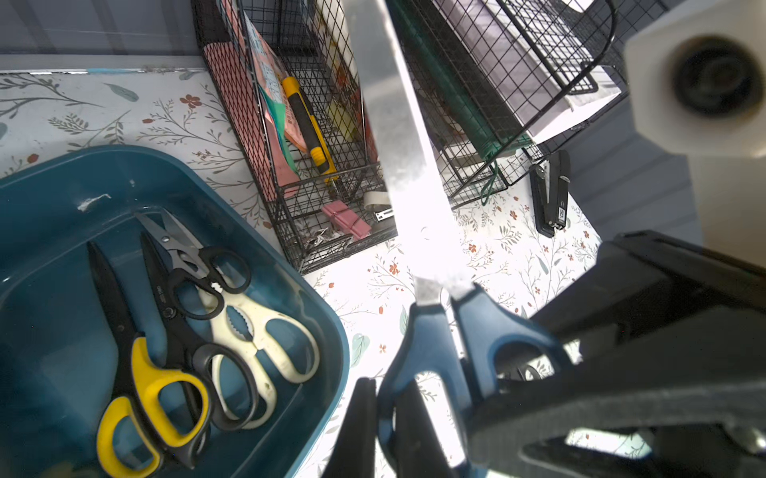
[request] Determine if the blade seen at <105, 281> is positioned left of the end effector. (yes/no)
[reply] Yes.
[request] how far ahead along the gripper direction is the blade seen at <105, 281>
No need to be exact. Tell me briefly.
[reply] About 11 cm, forward only.
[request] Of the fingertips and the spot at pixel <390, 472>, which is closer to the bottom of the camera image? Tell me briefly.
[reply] The spot at pixel <390, 472> is nearer the bottom of the camera image than the fingertips.
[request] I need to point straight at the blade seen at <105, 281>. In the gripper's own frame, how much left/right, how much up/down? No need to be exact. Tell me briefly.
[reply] You'd move 22 cm to the left and 3 cm down.
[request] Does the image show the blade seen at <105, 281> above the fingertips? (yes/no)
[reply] Yes.
